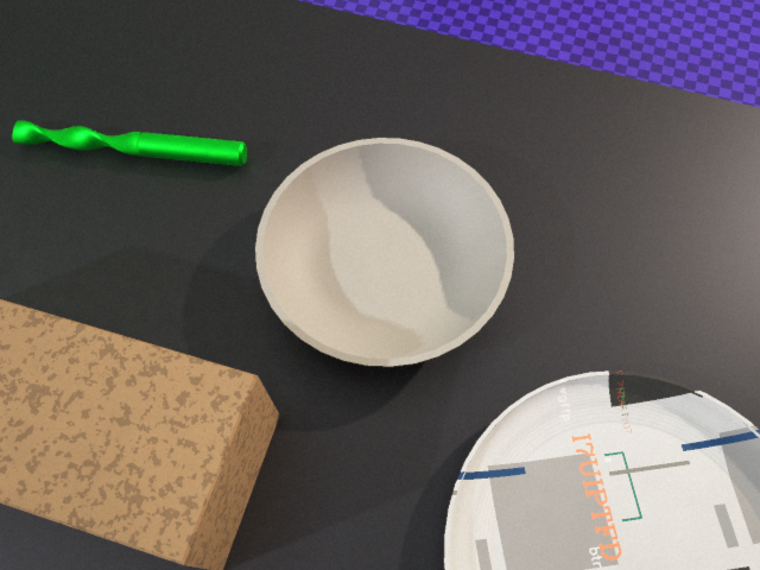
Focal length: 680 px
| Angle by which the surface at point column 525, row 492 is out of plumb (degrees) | 90 deg |
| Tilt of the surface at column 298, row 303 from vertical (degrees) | 47 deg |
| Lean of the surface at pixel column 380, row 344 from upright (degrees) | 51 deg |
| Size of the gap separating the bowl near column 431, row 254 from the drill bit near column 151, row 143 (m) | 0.035m |
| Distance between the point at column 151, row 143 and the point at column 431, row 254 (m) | 0.142m |
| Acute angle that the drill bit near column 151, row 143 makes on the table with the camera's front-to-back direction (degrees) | 83 deg |
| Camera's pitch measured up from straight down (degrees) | 25 deg |
